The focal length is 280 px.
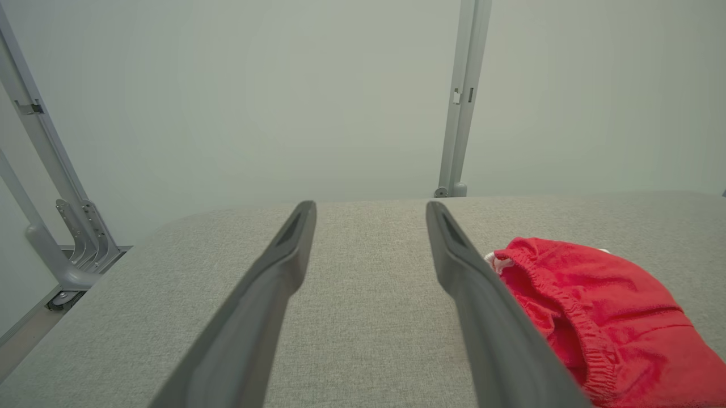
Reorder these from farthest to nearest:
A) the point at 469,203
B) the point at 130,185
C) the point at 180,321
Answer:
the point at 130,185, the point at 469,203, the point at 180,321

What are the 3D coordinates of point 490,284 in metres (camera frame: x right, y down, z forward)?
(0.033, 0.024, 0.071)

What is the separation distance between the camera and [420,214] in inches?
16.38

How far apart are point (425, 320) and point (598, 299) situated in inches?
5.53

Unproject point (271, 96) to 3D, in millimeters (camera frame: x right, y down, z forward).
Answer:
(-213, -227, 636)

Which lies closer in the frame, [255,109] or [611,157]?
[255,109]

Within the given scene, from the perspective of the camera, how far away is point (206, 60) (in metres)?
0.592

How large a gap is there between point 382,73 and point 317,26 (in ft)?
0.552

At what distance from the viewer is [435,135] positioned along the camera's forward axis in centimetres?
70.5

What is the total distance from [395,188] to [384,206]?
0.332m

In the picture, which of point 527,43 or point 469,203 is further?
point 527,43

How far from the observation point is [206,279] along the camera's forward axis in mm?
306

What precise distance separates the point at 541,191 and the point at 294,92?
2.434 feet

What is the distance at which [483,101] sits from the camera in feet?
2.233

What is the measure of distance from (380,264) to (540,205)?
0.979 ft

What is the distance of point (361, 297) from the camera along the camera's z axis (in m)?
0.273

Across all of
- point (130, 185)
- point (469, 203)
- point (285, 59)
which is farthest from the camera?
point (130, 185)

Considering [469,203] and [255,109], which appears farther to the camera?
[255,109]

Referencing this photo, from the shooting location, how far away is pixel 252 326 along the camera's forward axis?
0.199 feet

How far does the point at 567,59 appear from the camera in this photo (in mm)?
640

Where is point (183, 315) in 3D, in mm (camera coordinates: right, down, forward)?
(-177, 119, 264)

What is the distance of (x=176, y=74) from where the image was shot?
60.0 centimetres

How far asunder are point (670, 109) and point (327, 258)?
0.999 meters
